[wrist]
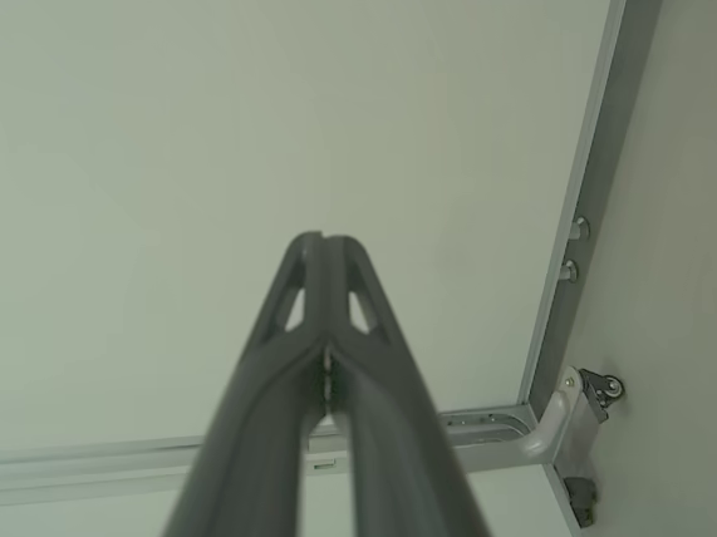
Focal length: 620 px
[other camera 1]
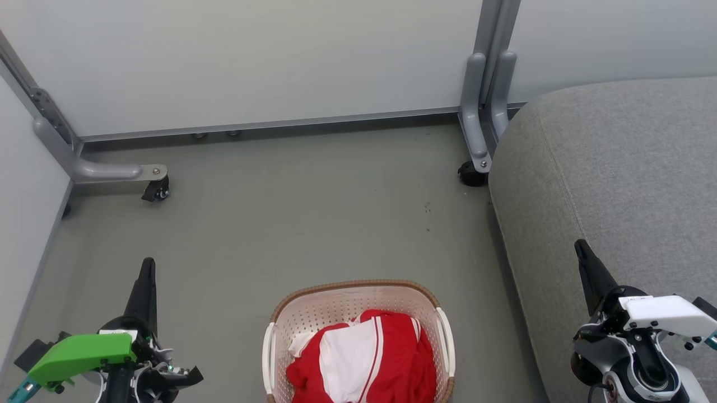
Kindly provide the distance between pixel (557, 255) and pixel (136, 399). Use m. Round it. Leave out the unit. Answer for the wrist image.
0.73

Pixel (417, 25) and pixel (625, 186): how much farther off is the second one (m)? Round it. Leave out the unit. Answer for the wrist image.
0.17

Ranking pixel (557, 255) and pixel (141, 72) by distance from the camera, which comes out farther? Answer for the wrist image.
pixel (557, 255)

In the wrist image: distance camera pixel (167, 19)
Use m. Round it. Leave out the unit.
0.67

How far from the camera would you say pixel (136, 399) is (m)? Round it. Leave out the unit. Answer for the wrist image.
1.04

